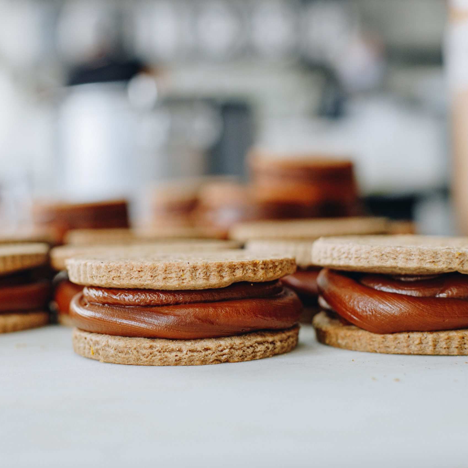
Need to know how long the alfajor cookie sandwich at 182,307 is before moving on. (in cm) 7.0 cm.
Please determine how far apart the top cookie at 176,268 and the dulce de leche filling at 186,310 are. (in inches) 0.5 in.
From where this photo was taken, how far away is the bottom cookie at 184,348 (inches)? 10.2 in.
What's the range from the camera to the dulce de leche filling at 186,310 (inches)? 10.2 in.
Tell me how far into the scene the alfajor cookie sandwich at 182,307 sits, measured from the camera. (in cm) 26.1 cm.
